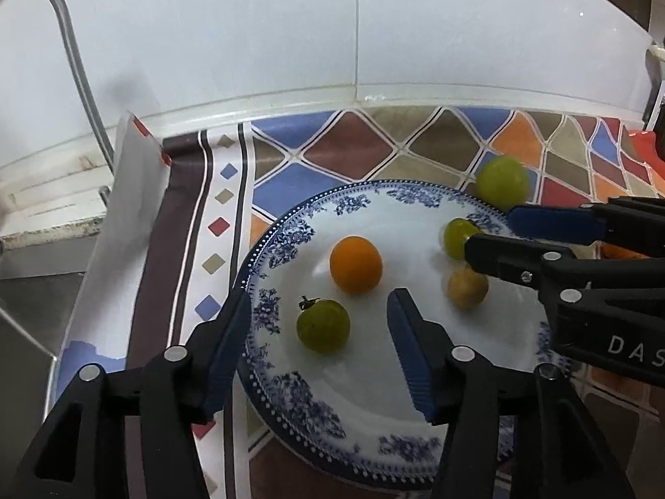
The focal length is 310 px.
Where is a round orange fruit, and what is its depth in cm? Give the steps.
Location: (355, 264)
Edges: (355, 236), (355, 294)
Apparent span = 294 - 236 = 58 px
Real span: about 3.4 cm
Distance = focal length * real span / apparent span = 310 * 3.4 / 58 = 18.2 cm
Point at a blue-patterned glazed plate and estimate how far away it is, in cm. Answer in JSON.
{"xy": [272, 277], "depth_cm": 18.7}
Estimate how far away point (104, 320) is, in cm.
16.5
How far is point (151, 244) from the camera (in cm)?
22.2
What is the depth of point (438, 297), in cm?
17.9
